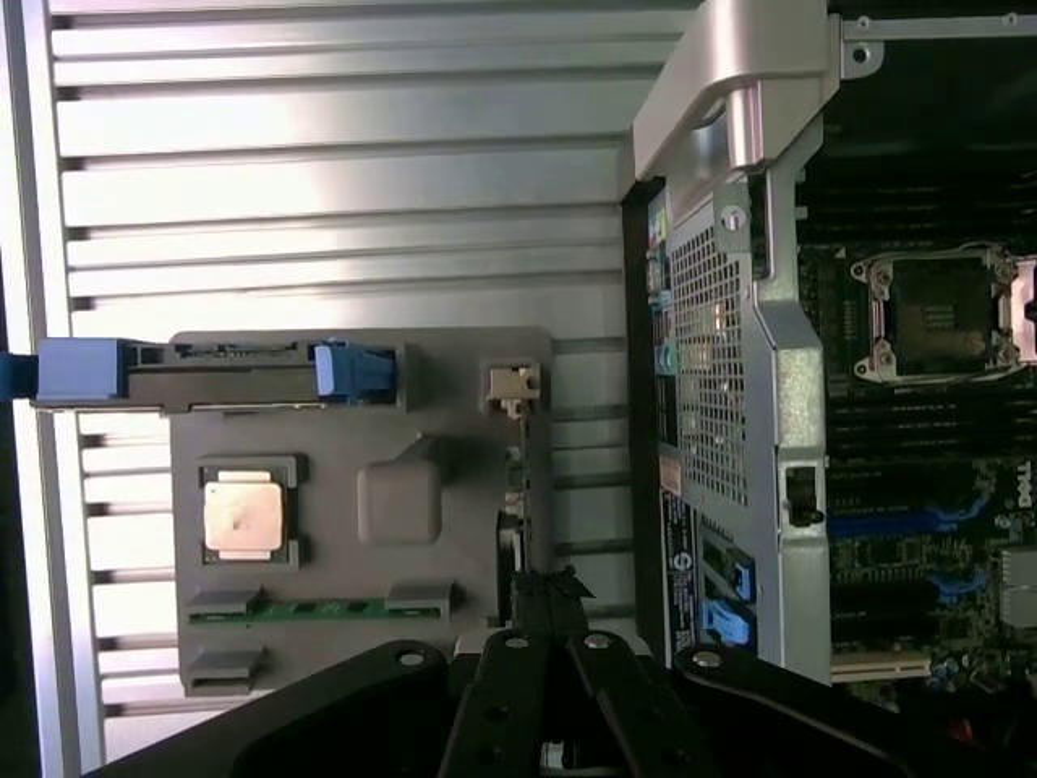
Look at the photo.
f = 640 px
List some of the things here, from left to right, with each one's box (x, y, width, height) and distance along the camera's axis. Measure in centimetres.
- black and blue bracket: [0, 337, 399, 76]; 21.0 cm
- gray foam tray: [170, 327, 383, 362]; 36.7 cm
- beige metal connector part: [204, 472, 80, 89]; 35.0 cm
- beige metal connector part: [486, 365, 55, 55]; 24.9 cm

